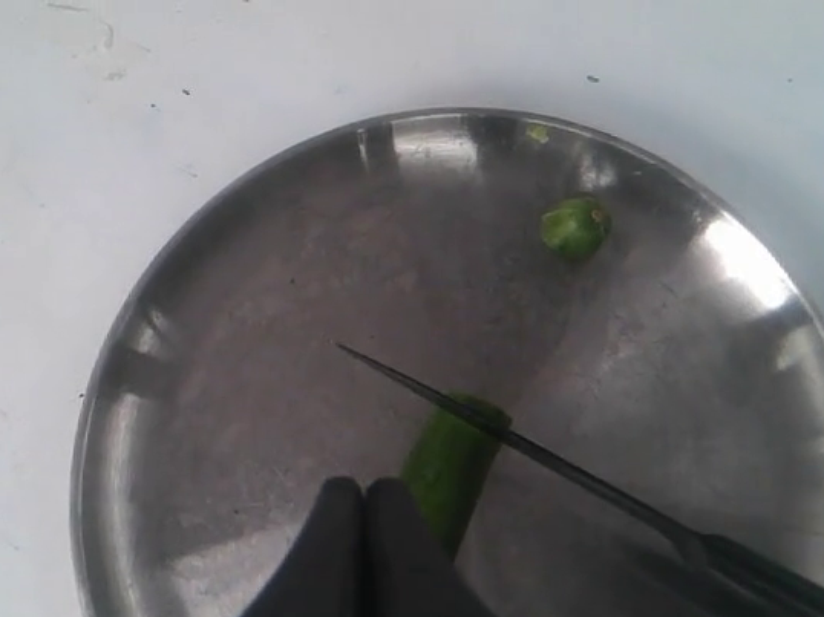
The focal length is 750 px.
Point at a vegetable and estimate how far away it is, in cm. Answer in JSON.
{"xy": [576, 225], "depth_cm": 27.5}
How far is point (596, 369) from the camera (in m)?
0.268
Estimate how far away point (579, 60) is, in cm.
30.8
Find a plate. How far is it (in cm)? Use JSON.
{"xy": [668, 360], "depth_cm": 26.7}
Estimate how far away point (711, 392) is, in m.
0.262
